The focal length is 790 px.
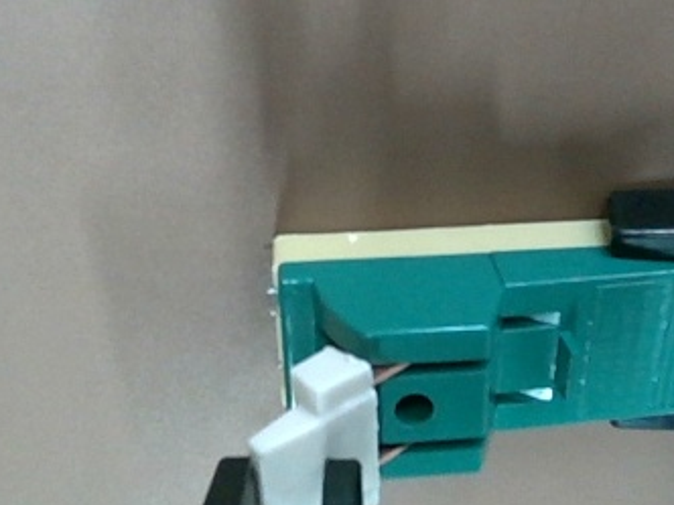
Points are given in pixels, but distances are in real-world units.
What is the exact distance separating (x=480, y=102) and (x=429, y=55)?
17mm

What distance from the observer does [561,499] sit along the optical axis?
25.2 centimetres

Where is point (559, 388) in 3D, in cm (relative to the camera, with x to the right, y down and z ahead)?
(5.5, 3.3, 19.4)

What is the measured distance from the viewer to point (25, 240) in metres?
0.20

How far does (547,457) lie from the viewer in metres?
0.24

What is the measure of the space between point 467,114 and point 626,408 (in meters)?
0.09

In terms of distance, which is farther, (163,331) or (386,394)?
(163,331)

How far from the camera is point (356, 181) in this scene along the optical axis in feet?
0.65

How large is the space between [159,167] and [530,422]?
0.11 metres

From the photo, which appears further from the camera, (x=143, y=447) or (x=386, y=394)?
(x=143, y=447)

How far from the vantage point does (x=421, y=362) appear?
0.17m

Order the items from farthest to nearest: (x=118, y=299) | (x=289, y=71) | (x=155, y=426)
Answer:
(x=155, y=426)
(x=118, y=299)
(x=289, y=71)

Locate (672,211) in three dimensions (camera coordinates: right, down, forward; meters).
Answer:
(0.080, -0.010, 0.186)

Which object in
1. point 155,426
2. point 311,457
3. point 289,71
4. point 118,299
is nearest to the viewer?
point 311,457

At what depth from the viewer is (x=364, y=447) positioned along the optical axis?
165 millimetres

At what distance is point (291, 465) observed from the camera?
0.16 meters

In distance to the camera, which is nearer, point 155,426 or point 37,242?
point 37,242

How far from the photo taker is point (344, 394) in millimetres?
158

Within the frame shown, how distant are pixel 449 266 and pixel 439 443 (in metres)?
0.04

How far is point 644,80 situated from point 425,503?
0.472ft

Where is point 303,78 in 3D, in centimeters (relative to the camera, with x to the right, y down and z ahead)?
(-0.8, -4.2, 18.6)

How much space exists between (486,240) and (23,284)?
121 mm

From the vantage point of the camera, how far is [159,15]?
0.18 metres
